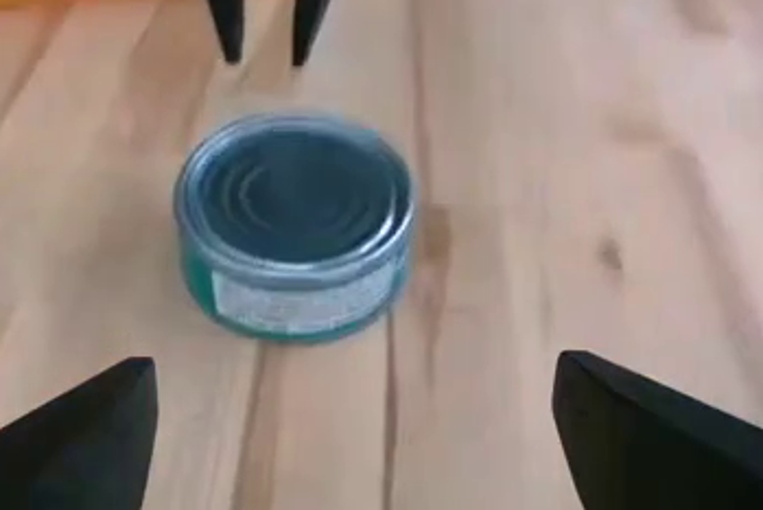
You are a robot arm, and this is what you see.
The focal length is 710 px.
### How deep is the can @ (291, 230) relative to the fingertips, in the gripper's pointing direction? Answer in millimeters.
131 mm

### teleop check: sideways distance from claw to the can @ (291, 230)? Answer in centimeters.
Left 1.5 cm

